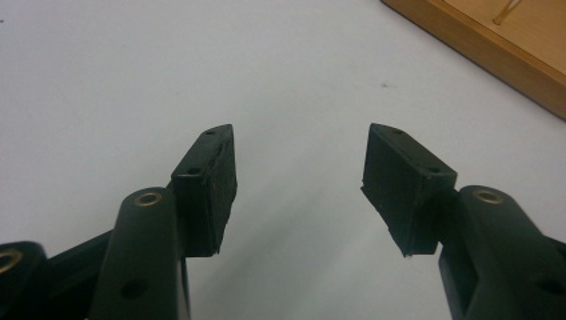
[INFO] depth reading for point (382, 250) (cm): 15.4
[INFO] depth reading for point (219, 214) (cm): 8.8
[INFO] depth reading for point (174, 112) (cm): 17.8
